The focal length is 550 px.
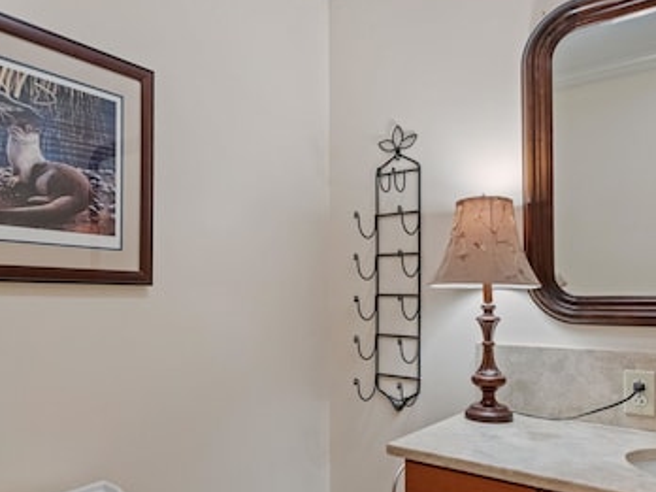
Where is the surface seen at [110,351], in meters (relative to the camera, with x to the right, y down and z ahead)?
(-0.59, 0.29, 1.44)

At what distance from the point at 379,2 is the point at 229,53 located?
670 mm

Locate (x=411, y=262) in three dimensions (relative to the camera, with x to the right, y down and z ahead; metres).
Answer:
(0.30, 0.07, 2.03)

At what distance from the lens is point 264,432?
1.90m

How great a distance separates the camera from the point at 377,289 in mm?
2106

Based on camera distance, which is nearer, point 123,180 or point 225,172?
point 123,180

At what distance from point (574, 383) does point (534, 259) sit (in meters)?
0.39

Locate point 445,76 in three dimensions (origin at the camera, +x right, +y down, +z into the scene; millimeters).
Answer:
(404, -582, 2006)

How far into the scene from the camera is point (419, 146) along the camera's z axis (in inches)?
80.5

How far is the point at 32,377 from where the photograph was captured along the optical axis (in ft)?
4.17

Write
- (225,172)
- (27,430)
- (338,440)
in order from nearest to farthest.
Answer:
(27,430) < (225,172) < (338,440)

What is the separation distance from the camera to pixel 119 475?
144 cm

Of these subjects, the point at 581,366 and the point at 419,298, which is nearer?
the point at 581,366

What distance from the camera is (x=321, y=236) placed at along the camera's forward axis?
7.27 feet

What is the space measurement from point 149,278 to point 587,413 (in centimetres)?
131

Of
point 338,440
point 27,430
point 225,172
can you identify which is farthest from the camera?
point 338,440

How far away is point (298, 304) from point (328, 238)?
12.6 inches

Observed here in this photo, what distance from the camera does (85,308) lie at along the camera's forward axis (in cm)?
140

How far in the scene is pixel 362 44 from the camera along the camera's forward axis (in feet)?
7.28

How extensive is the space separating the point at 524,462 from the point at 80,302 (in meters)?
1.14

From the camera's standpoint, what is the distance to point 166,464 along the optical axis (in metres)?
1.57

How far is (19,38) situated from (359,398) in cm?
159

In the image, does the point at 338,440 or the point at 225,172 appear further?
the point at 338,440
